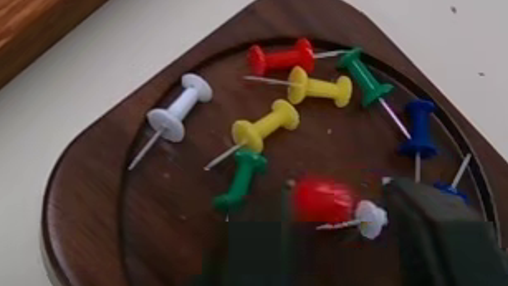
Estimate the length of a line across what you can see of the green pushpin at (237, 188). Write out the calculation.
Real size: about 1.3 cm
Edge pixels: (227, 210), (254, 153)
Size in pixels = sqrt((254 - 227)^2 + (210 - 153)^2) = 63 px
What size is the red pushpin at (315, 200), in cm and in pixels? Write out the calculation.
Real size: about 1.3 cm
Edge pixels: (293, 200), (354, 200)
Size in pixels = 354 - 293 = 61 px
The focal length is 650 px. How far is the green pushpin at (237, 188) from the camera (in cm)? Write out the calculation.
Distance = focal length * real size / size in pixels = 650 * 1.3 / 63 = 13.4 cm
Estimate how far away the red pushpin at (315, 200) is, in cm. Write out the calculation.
Distance = focal length * real size / size in pixels = 650 * 1.3 / 61 = 13.9 cm
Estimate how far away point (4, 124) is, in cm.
13.0
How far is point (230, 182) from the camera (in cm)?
13.1
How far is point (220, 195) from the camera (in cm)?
12.9
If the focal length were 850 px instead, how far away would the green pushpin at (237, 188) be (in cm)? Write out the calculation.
Distance = focal length * real size / size in pixels = 850 * 1.3 / 63 = 17.5 cm
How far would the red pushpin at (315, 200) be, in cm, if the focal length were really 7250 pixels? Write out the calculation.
Distance = focal length * real size / size in pixels = 7250 * 1.3 / 61 = 154.5 cm
